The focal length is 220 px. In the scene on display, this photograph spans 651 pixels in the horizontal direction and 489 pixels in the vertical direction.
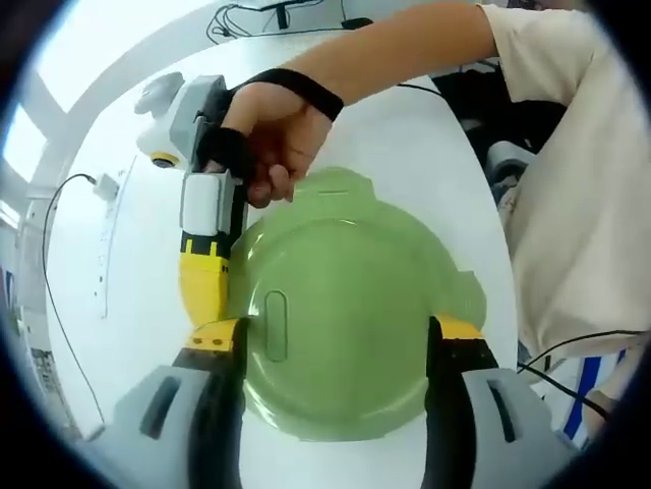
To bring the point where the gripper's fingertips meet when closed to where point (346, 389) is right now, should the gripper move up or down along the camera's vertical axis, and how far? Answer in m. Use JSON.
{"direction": "down", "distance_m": 0.040}

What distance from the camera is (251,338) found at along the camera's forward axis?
0.113 meters

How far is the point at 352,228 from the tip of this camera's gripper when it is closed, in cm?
5.6

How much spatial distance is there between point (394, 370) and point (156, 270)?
26.9 cm

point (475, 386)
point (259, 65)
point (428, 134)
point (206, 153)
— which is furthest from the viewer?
point (259, 65)

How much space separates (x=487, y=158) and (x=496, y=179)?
59mm

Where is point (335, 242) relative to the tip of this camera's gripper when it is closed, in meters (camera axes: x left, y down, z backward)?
(-0.004, -0.045, -0.002)

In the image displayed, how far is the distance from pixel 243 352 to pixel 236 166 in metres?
0.103

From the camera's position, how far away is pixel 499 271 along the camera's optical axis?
192 mm

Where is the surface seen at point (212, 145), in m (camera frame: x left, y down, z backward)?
(0.068, -0.050, -0.101)

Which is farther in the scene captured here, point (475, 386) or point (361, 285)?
point (361, 285)

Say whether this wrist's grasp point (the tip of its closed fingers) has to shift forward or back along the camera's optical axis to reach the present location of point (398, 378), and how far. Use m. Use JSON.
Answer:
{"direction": "back", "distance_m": 0.022}

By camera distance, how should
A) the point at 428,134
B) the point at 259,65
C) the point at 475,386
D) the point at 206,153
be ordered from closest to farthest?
the point at 475,386
the point at 206,153
the point at 428,134
the point at 259,65

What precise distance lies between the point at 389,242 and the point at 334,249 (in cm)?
3.3

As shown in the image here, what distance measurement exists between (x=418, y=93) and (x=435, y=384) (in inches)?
14.96

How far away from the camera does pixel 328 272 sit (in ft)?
0.401

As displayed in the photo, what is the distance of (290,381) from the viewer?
0.343 ft

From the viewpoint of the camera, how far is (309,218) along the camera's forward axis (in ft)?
0.428

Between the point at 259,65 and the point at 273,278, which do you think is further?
the point at 259,65

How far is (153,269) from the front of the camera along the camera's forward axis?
19.4cm

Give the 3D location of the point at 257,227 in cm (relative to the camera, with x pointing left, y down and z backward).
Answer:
(4.7, -0.4, -12.9)

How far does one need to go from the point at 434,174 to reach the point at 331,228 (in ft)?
0.566

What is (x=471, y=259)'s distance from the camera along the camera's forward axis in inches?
7.78

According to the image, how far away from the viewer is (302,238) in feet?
0.419

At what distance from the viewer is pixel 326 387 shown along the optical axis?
10.2cm

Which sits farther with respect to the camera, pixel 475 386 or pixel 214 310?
pixel 214 310

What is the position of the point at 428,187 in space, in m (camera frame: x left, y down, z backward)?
(-0.110, -0.052, -0.223)
